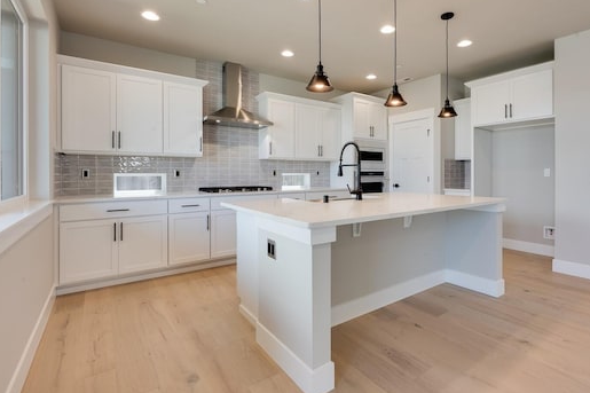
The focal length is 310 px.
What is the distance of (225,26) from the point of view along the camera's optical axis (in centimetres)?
324

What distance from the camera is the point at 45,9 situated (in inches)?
97.7

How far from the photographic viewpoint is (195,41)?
143 inches

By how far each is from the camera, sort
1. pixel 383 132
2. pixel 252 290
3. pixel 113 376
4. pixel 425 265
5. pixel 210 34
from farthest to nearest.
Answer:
pixel 383 132
pixel 210 34
pixel 425 265
pixel 252 290
pixel 113 376

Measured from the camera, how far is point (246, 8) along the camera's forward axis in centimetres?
287

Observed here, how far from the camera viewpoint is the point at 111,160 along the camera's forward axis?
12.4 ft

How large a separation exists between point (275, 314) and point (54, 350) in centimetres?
147

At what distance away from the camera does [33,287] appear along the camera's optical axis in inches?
88.7

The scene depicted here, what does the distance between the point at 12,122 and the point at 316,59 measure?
3.14 meters

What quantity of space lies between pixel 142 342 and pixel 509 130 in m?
5.08

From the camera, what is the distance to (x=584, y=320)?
7.25 feet

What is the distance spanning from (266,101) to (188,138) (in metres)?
1.24

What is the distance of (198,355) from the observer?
205cm

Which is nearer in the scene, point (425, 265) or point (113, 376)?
point (113, 376)

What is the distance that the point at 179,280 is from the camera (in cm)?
352

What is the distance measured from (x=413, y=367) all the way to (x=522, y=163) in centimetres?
388

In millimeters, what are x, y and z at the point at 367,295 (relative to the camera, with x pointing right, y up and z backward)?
(598, -795, -2499)

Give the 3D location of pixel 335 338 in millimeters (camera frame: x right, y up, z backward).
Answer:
(288, -973, -2154)

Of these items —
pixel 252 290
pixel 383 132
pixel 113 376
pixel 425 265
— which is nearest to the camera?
pixel 113 376

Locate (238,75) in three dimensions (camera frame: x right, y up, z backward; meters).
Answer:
(-0.76, 1.70, -4.32)

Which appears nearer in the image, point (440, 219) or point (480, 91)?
point (440, 219)

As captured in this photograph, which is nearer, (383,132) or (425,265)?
(425,265)

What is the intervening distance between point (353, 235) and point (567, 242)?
108 inches
